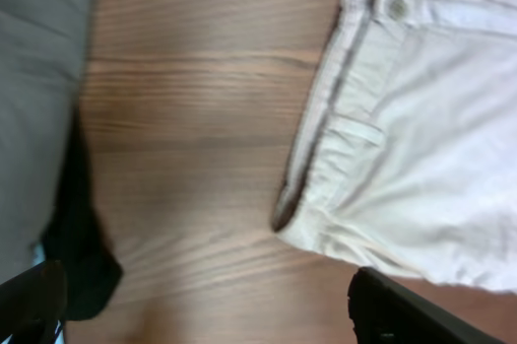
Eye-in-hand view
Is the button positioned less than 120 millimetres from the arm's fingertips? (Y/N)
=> N.
